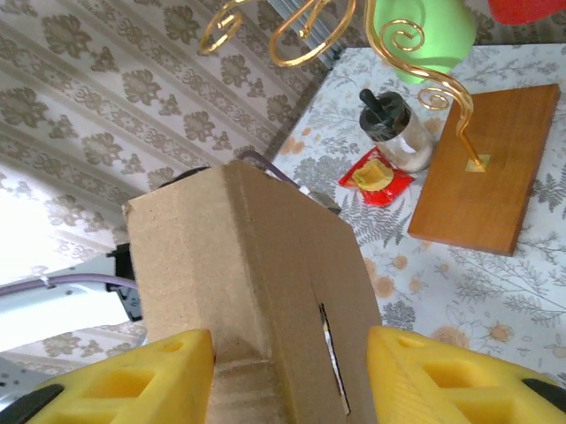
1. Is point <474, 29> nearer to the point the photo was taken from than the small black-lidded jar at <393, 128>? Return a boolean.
true
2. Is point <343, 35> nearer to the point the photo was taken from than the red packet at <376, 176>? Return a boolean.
false
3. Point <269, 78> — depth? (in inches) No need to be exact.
31 inches from the camera.
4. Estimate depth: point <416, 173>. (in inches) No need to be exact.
I'd estimate 20 inches.
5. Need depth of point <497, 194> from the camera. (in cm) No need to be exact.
About 39 centimetres.
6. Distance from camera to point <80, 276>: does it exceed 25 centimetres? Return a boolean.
true
